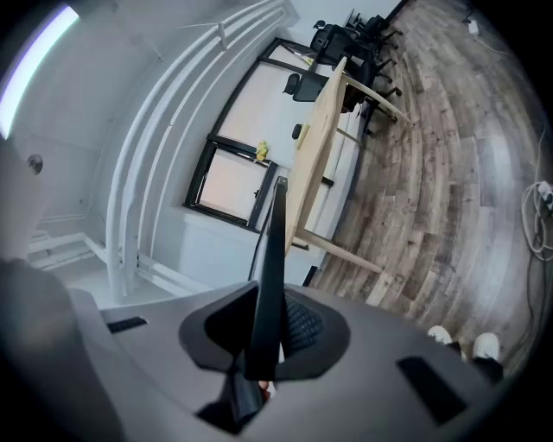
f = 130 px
Euclidean distance the surface at x=283, y=110 to the surface at x=290, y=142	1.6 ft.
the surface at x=155, y=255 z-depth	4.1 ft.
depth of the surface at x=194, y=281	3.8 ft.
Distance (the surface at x=276, y=158, the surface at x=168, y=288)	5.5 ft.
range to the surface at x=283, y=110	4.8 ft.
the surface at x=200, y=154 depth value	4.6 ft.
the surface at x=276, y=158 depth from viewpoint	3.4 ft.
